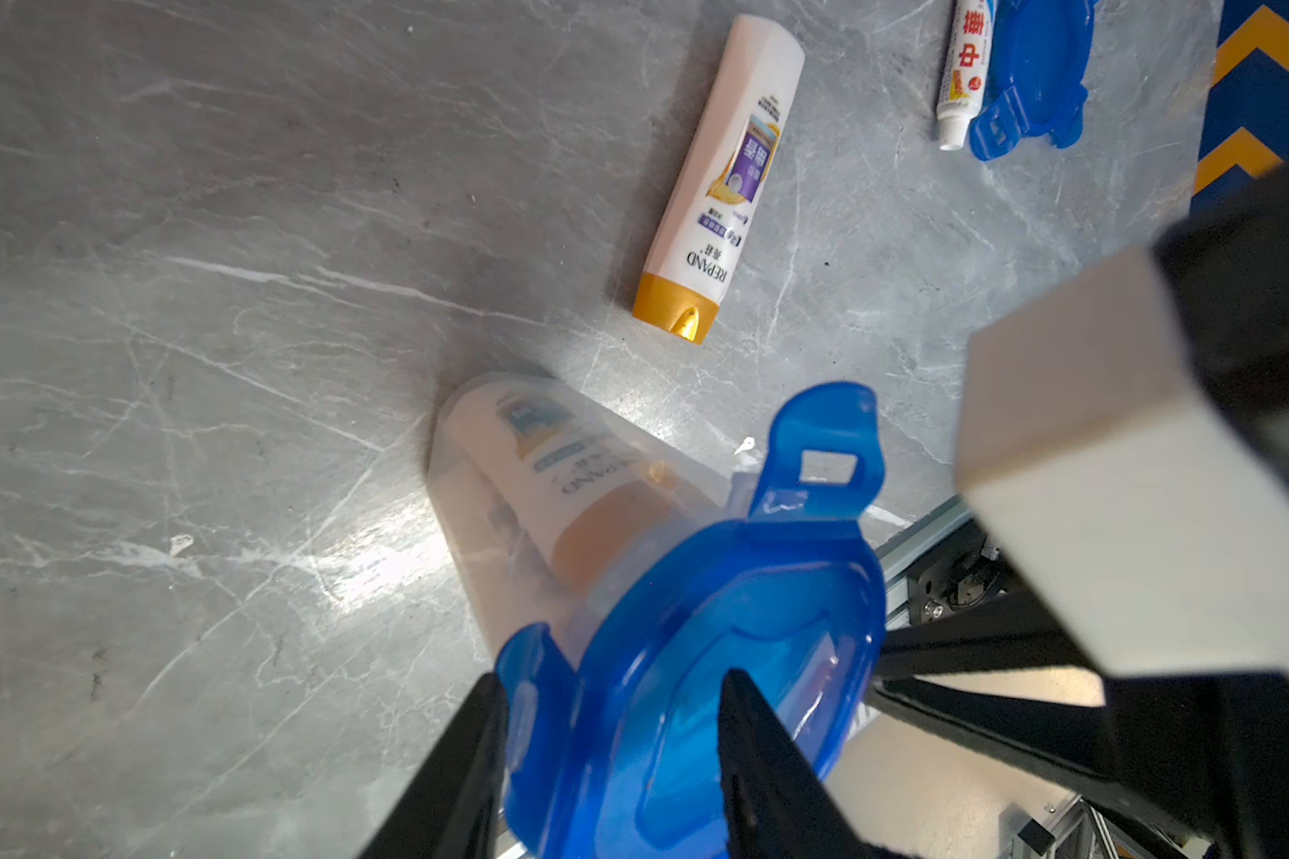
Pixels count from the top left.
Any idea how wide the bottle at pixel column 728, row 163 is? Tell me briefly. It's about 1.4 in across.
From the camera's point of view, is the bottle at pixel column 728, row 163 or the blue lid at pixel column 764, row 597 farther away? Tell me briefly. It would be the bottle.
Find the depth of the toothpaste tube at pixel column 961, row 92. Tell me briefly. Approximately 10.6 in.
